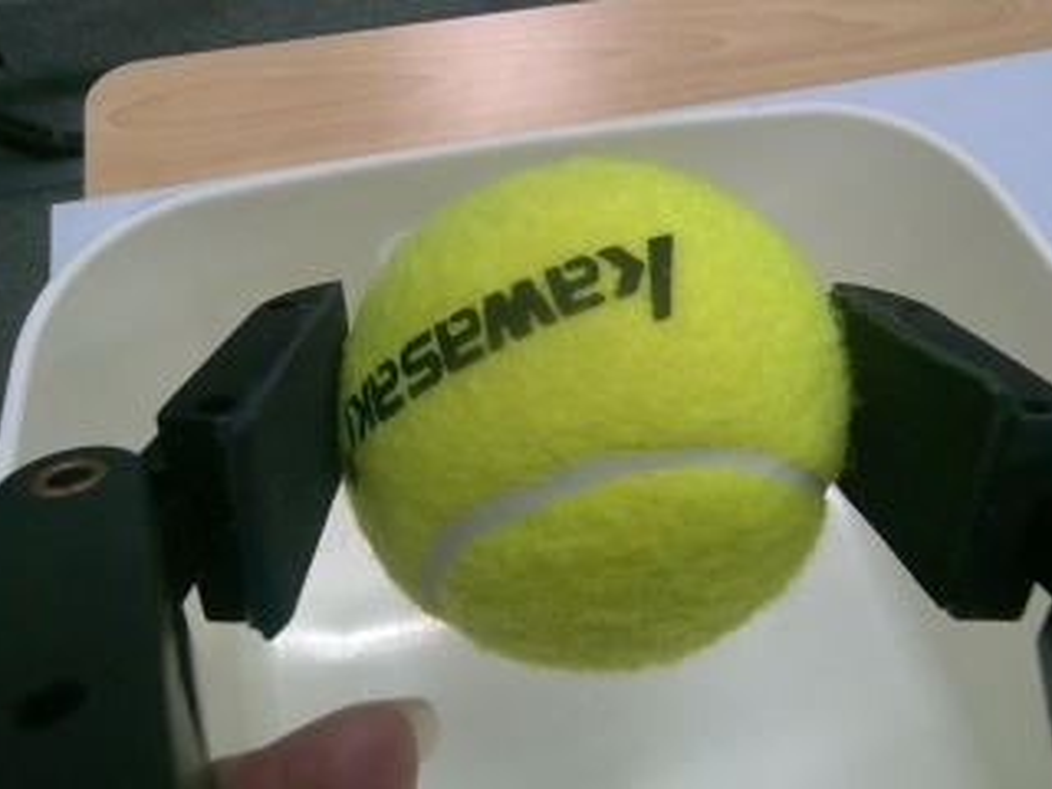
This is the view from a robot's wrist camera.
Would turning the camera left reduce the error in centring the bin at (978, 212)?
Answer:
no
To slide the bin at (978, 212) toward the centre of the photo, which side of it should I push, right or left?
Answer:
right
